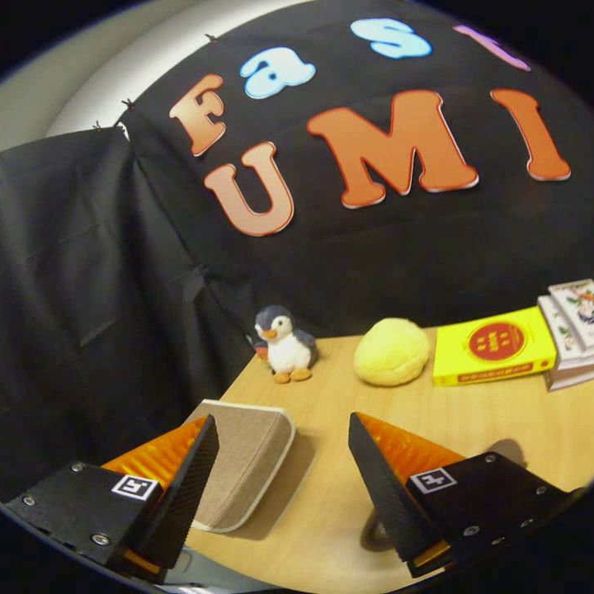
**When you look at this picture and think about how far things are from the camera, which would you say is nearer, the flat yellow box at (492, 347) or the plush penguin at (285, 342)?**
The flat yellow box

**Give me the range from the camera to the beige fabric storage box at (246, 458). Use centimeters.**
32.0 centimeters

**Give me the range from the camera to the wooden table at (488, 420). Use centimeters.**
35.1 centimeters

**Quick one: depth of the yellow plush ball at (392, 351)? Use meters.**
0.534 meters

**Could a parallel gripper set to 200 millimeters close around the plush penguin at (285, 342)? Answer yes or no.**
Yes

